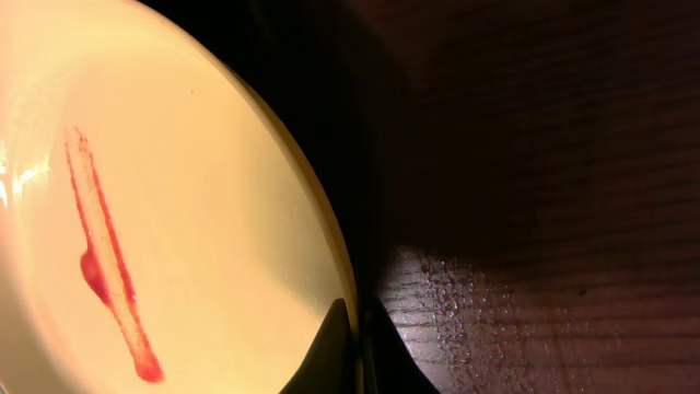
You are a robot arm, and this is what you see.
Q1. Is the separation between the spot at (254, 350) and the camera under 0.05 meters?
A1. nope

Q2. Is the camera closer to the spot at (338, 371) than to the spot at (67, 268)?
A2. yep

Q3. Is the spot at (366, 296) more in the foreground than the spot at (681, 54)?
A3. nope

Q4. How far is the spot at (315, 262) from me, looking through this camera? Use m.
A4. 0.102 meters

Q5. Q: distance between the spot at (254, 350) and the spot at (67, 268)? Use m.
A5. 0.088 meters

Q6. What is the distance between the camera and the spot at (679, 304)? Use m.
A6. 0.102 meters

